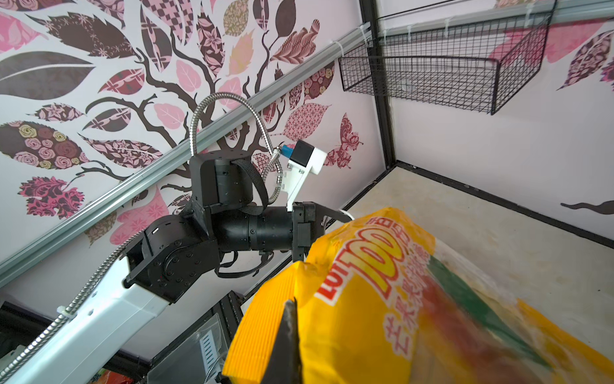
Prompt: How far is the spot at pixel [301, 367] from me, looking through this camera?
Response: 0.068 meters.

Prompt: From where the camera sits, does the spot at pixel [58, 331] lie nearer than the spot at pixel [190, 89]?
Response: Yes

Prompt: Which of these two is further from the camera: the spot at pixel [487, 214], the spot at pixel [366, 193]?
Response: My answer is the spot at pixel [366, 193].

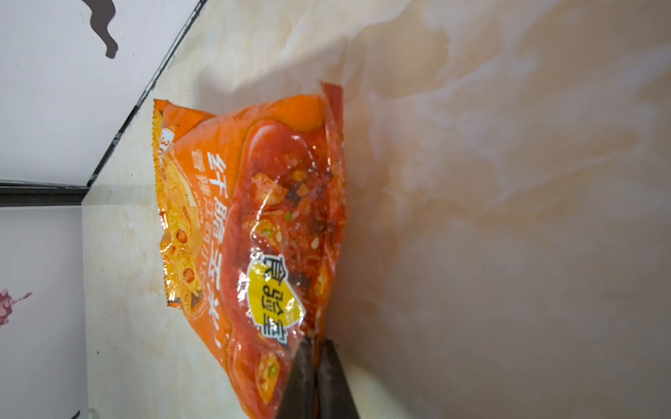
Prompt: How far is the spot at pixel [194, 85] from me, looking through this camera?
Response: 0.179 meters.

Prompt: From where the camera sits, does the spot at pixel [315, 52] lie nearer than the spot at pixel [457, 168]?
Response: No

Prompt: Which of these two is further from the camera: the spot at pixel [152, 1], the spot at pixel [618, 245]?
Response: My answer is the spot at pixel [152, 1].

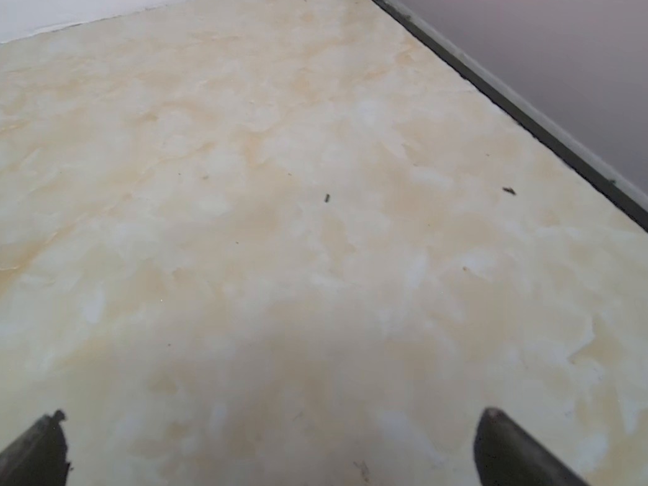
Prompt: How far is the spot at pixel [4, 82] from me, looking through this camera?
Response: 0.307 meters.

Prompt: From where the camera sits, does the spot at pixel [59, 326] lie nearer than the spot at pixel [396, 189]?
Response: Yes

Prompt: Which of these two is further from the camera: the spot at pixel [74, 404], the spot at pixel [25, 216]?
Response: My answer is the spot at pixel [25, 216].

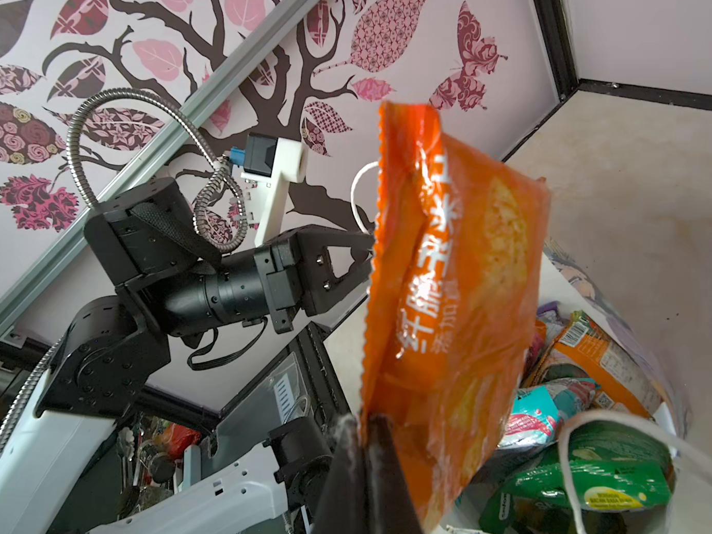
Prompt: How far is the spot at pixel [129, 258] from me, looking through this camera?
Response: 0.266 meters.

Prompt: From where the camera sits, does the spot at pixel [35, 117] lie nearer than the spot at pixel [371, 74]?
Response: Yes

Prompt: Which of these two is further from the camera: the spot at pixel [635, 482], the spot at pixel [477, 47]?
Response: My answer is the spot at pixel [477, 47].

